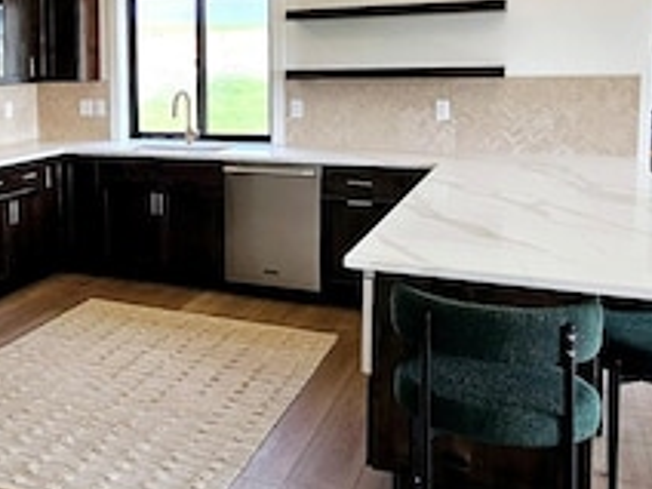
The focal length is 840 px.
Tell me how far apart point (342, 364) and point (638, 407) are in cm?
116

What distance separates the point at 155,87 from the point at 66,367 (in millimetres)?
2607

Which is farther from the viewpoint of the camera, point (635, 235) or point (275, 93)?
point (275, 93)

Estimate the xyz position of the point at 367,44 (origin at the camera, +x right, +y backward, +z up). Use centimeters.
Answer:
(22, -530, 124)

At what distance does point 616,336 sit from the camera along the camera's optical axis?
2958 mm

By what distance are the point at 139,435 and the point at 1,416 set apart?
1.91 feet

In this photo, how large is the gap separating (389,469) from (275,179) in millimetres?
2400

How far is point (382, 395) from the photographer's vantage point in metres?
2.89

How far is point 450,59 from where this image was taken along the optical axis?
206 inches

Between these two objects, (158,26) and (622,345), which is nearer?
(622,345)

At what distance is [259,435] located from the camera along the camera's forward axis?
3.33m

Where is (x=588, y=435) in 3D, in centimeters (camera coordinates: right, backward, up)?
(61, -245, -46)

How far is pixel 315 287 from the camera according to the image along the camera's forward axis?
5.09 metres

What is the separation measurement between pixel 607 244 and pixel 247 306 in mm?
2608

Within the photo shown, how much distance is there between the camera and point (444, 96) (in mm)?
5286

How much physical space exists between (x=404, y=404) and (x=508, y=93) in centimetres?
308

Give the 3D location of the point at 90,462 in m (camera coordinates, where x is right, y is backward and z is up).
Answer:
(-0.84, -2.99, -0.78)

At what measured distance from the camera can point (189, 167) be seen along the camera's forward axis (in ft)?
16.7

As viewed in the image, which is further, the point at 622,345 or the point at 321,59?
the point at 321,59

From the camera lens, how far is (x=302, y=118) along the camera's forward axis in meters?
5.48

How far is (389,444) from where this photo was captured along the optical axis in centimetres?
288
